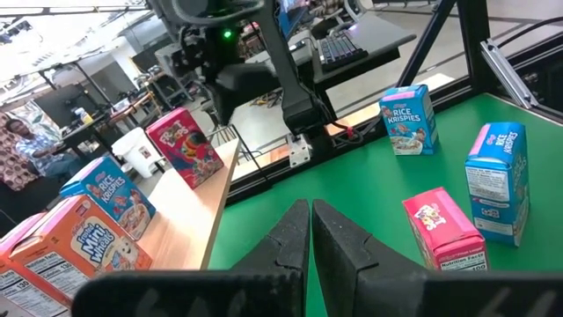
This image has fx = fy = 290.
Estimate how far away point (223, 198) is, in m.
0.43
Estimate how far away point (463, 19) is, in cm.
53.5
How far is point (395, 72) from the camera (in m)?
2.97
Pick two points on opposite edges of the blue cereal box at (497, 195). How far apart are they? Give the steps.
Actual size: about 13.8 cm
Opposite edges: (495, 122), (499, 241)
Size in the image = sqrt((499 - 495)^2 + (241 - 122)^2) = 119 px
